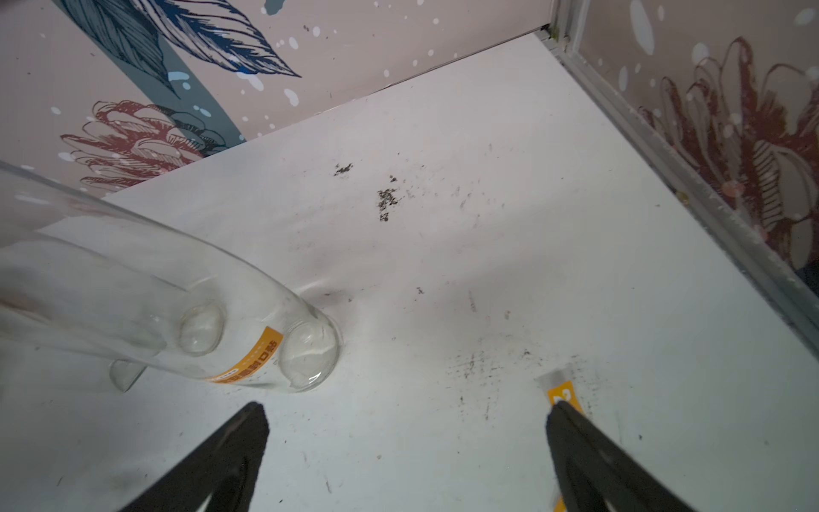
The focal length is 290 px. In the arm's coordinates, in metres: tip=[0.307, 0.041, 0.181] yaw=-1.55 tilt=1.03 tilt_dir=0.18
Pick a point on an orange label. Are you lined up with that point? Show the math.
Orange label: pixel (251, 359)
Spot straight below the gripper: (461, 430)
Offset right in the image ≈ -0.119 m
Offset up in the image ≈ 0.034 m
Image right, in the arm's axes = (cos(yaw), sin(yaw)) = (cos(-1.55), sin(-1.55)) = (0.021, -1.000)
Image up, in the arm's axes = (-sin(yaw), cos(yaw)) = (1.000, 0.021)
Move = offset right · image right + offset up · image up = -0.119 · (0.021, -1.000) + 0.034 · (1.000, 0.021) = (0.032, 0.120) m
New position = tip + move = (0.307, 0.041) + (0.032, 0.120) = (0.339, 0.161) m
Distance to move = √(0.032² + 0.120²) = 0.124 m
Lined up (within 0.02 m)? 0.124 ≥ 0.02, so no
